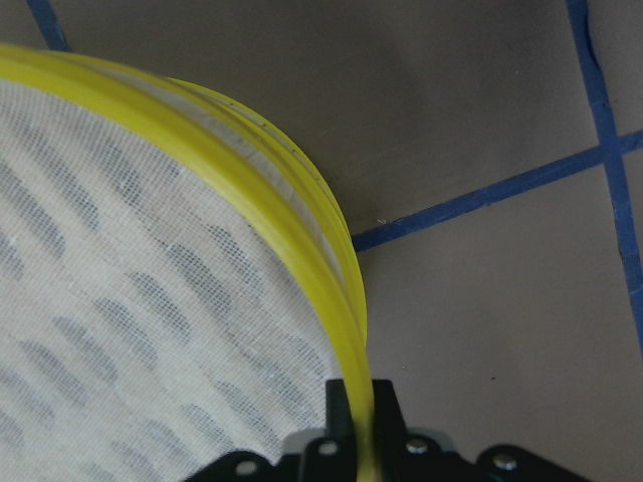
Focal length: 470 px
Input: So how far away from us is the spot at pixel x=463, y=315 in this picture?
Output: 27.0 centimeters
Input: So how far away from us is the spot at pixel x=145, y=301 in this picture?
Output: 16.2 centimeters
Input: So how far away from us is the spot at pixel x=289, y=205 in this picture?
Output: 12.1 centimeters
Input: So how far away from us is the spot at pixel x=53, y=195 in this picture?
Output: 15.1 centimeters
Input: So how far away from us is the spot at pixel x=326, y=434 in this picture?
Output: 12.4 centimeters
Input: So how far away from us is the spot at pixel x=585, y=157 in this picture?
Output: 24.6 centimeters
